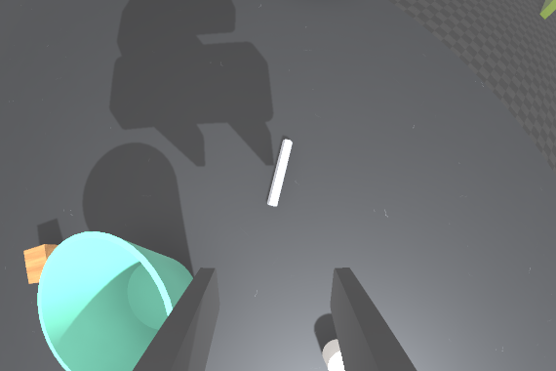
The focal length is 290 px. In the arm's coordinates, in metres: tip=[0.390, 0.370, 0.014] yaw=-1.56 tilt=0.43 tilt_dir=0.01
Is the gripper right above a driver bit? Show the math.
Driver bit: at (280, 173)
Where the gripper would land: (275, 269)
Gap right in the image ≈ 0.004 m
Gap up in the image ≈ 0.064 m
Image right, in the arm's axes = (cos(yaw), sin(yaw)) = (cos(-1.56), sin(-1.56)) = (0.011, -1.000)
Image up, in the arm's axes = (-sin(yaw), cos(yaw)) = (1.000, 0.011)
Move = gap right × image right + gap up × image up = 0.004 × (0.011, -1.000) + 0.064 × (1.000, 0.011) = (0.064, -0.003) m
Target = tip + move = (0.390, 0.370) + (0.064, -0.003) = (0.454, 0.367) m
Length of the move = √(0.064² + (-0.003)²) = 0.064 m
Lined up (within 0.02 m)? 0.064 ≥ 0.02, so no
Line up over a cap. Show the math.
Cap: at (334, 359)
Where the gripper would land: (275, 269)
Gap right in the image ≈ 0.036 m
Gap up in the image ≈ -0.056 m
Image right, in the arm's axes = (cos(yaw), sin(yaw)) = (cos(-1.56), sin(-1.56)) = (0.011, -1.000)
Image up, in the arm's axes = (-sin(yaw), cos(yaw)) = (1.000, 0.011)
Move = gap right × image right + gap up × image up = 0.036 × (0.011, -1.000) + (-0.056) × (1.000, 0.011) = (-0.056, -0.037) m
Target = tip + move = (0.390, 0.370) + (-0.056, -0.037) = (0.334, 0.333) m
Length of the move = √((-0.056)² + (-0.037)²) = 0.067 m
Lined up already (within 0.02 m)? 0.067 ≥ 0.02, so no
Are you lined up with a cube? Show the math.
Cube: at (37, 261)
Where the gripper would land: (275, 269)
Gap right in the image ≈ -0.177 m
Gap up in the image ≈ -0.002 m
Image right, in the arm's axes = (cos(yaw), sin(yaw)) = (cos(-1.56), sin(-1.56)) = (0.011, -1.000)
Image up, in the arm's axes = (-sin(yaw), cos(yaw)) = (1.000, 0.011)
Move = gap right × image right + gap up × image up = -0.177 × (0.011, -1.000) + (-0.002) × (1.000, 0.011) = (-0.004, 0.177) m
Target = tip + move = (0.390, 0.370) + (-0.004, 0.177) = (0.386, 0.547) m
Length of the move = √((-0.004)² + 0.177²) = 0.177 m
Lined up (within 0.02 m)? 0.177 ≥ 0.02, so no
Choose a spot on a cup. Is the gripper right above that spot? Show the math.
Cup: at (105, 306)
Where the gripper would land: (275, 269)
Gap right in the image ≈ -0.108 m
Gap up in the image ≈ -0.026 m
Image right, in the arm's axes = (cos(yaw), sin(yaw)) = (cos(-1.56), sin(-1.56)) = (0.011, -1.000)
Image up, in the arm's axes = (-sin(yaw), cos(yaw)) = (1.000, 0.011)
Move = gap right × image right + gap up × image up = -0.108 × (0.011, -1.000) + (-0.026) × (1.000, 0.011) = (-0.027, 0.108) m
Target = tip + move = (0.390, 0.370) + (-0.027, 0.108) = (0.363, 0.478) m
Length of the move = √((-0.027)² + 0.108²) = 0.111 m
Lined up (within 0.02 m)? 0.111 ≥ 0.02, so no
